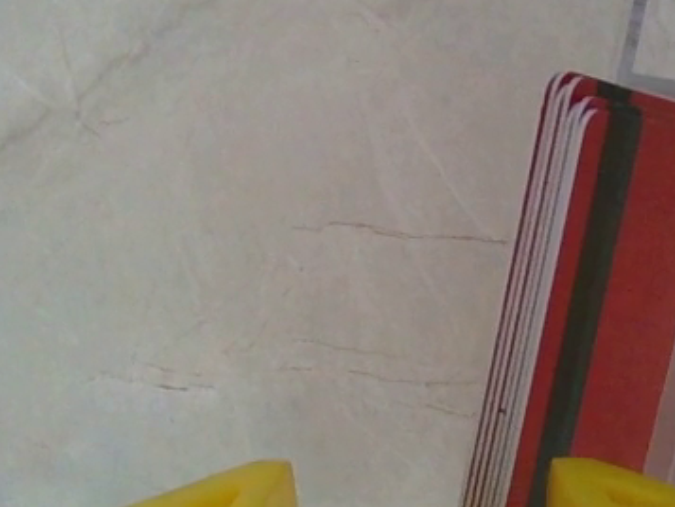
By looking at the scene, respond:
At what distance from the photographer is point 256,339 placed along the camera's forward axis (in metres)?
0.174

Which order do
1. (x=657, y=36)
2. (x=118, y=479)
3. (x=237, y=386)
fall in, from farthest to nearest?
(x=118, y=479) > (x=237, y=386) > (x=657, y=36)

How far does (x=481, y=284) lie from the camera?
0.482 ft

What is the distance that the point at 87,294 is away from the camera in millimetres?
196

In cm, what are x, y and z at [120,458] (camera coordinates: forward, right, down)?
(19.9, -5.5, 5.3)

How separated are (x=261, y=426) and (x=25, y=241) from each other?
3.24 inches

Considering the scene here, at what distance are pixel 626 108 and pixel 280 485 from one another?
0.190 feet

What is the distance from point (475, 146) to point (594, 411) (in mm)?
63

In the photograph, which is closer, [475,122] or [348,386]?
[475,122]

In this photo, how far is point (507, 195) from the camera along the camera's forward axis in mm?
142

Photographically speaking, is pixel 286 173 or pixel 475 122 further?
pixel 286 173

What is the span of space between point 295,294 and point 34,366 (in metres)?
0.086

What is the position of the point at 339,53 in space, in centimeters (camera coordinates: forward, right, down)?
(15.4, 0.1, -4.2)

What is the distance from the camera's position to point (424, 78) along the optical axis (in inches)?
5.74

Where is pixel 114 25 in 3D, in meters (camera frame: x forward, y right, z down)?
(0.180, -0.053, -0.054)

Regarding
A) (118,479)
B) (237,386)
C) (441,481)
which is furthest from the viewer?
(118,479)

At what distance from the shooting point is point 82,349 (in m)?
0.200

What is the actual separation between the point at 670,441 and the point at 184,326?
11.1 cm

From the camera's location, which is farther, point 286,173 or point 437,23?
point 286,173

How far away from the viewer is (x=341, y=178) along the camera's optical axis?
15.8 cm

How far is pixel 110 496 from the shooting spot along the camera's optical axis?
20.3 cm

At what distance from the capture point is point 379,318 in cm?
15.9

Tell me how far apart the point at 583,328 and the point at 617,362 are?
0.039 feet
